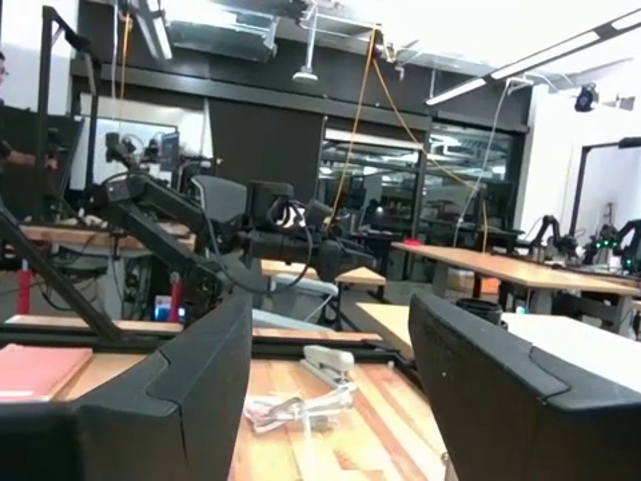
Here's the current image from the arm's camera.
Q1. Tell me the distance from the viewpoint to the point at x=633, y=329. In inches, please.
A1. Somewhere near 120.7 inches.

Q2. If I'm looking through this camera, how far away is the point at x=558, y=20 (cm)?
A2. Maybe 342.9 centimetres.

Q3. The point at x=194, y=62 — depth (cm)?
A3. Maybe 404.2 centimetres.

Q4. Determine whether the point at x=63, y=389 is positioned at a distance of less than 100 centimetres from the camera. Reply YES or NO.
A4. YES

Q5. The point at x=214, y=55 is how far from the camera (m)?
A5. 4.090 metres from the camera.

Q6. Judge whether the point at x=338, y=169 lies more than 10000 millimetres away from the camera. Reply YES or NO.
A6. NO

